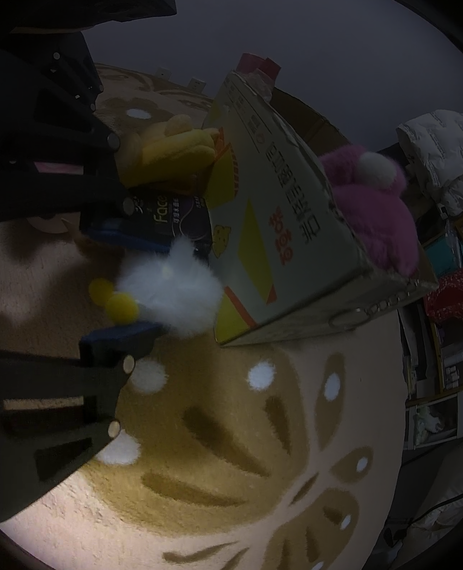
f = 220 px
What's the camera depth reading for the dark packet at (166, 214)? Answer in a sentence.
That's 139 millimeters.
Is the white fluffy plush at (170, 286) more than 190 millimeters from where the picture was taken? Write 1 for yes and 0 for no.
0
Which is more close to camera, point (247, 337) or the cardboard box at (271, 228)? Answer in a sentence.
It's the cardboard box at (271, 228).
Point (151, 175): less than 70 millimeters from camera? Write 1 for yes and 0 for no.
0
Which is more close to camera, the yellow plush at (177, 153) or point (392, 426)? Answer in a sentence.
The yellow plush at (177, 153) is closer.
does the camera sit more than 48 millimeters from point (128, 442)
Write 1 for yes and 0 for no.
1
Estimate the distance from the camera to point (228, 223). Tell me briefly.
Roughly 131 millimeters from the viewpoint.
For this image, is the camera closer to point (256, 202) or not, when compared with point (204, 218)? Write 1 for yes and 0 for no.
1
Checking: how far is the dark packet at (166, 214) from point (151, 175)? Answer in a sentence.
They're about 29 millimeters apart.
